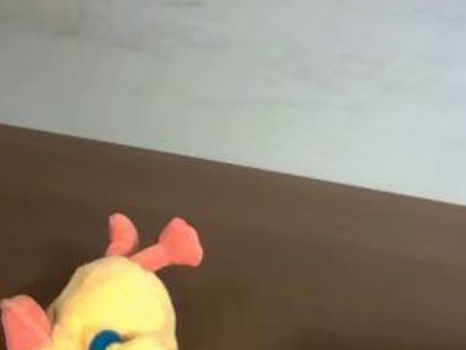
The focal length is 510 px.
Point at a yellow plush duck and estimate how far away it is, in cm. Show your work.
Location: (91, 346)
Edges: (2, 317), (174, 338)
Apparent size = sqrt((174 - 2)^2 + (338 - 317)^2) = 173 px
Real size: about 9.6 cm
Depth = focal length * real size / apparent size = 510 * 9.6 / 173 = 28.3 cm
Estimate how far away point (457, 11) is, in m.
0.518
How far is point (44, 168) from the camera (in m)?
0.537
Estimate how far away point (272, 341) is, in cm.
35.9
